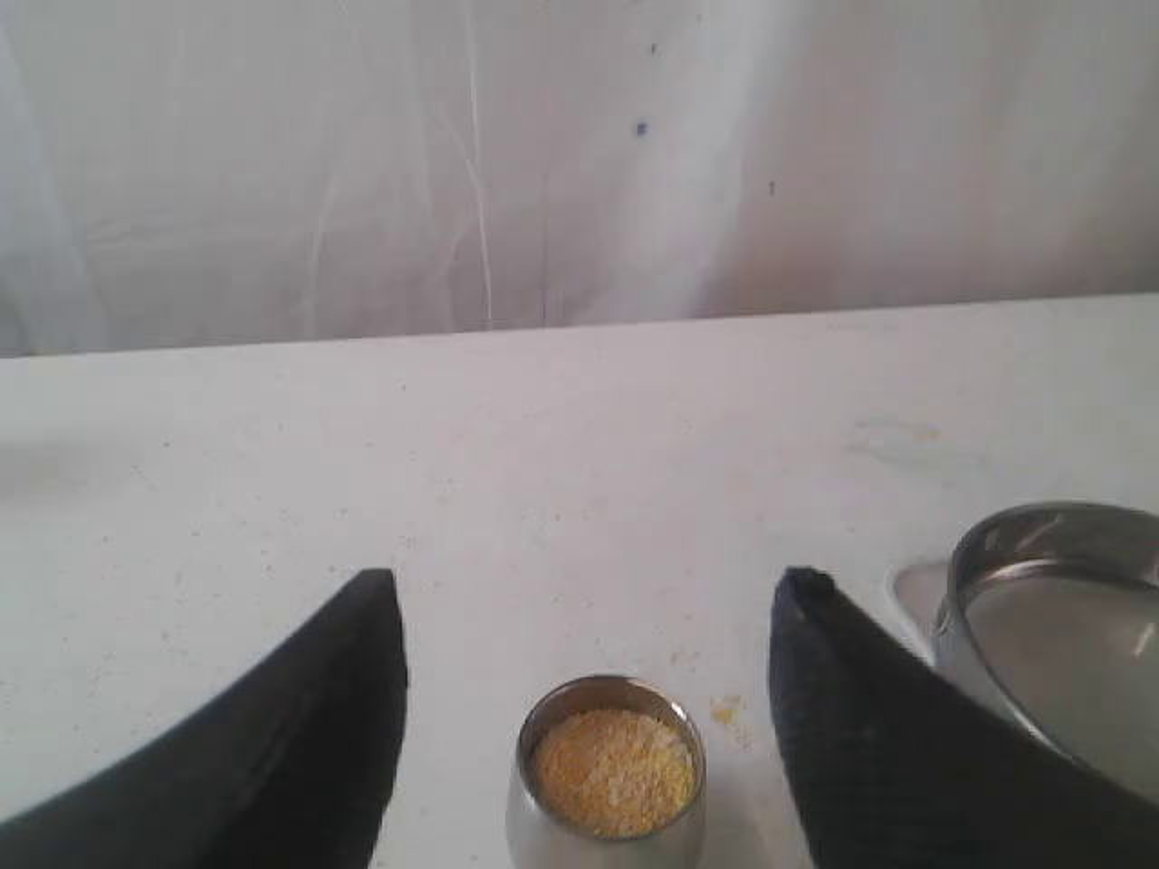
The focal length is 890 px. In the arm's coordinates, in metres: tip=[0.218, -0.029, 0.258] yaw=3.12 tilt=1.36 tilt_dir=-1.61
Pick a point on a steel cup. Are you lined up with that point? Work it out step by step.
Steel cup: at (607, 813)
Where the gripper would land if lowered vertically: below the picture
Gap right in the picture ≈ 0.024 m
Gap up in the picture ≈ 0.097 m
Picture right, in the arm's axes = (cos(yaw), sin(yaw)) = (cos(3.12), sin(3.12)) = (-1.000, 0.022)
Picture up, in the arm's axes = (-sin(yaw), cos(yaw)) = (-0.022, -1.000)
Move = gap right * picture right + gap up * picture up = 0.024 * (-1.000, 0.022) + 0.097 * (-0.022, -1.000) = (-0.026, -0.096) m
New position = tip + move = (0.218, -0.029) + (-0.026, -0.096) = (0.192, -0.125) m
Distance to move = sqrt((-0.026)^2 + (-0.096)^2) = 0.099 m
Lined up (within 0.02 m)? 0.099 >= 0.02, so no
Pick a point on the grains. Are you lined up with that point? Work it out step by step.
Grains: at (611, 768)
Where the gripper would land if lowered vertically: below the picture
Gap right in the picture ≈ 0.026 m
Gap up in the picture ≈ 0.115 m
Picture right, in the arm's axes = (cos(yaw), sin(yaw)) = (cos(3.12), sin(3.12)) = (-1.000, 0.022)
Picture up, in the arm's axes = (-sin(yaw), cos(yaw)) = (-0.022, -1.000)
Move = gap right * picture right + gap up * picture up = 0.026 * (-1.000, 0.022) + 0.115 * (-0.022, -1.000) = (-0.029, -0.114) m
New position = tip + move = (0.218, -0.029) + (-0.029, -0.114) = (0.189, -0.143) m
Distance to move = sqrt((-0.029)^2 + (-0.114)^2) = 0.118 m
Lined up (within 0.02 m)? 0.118 >= 0.02, so no
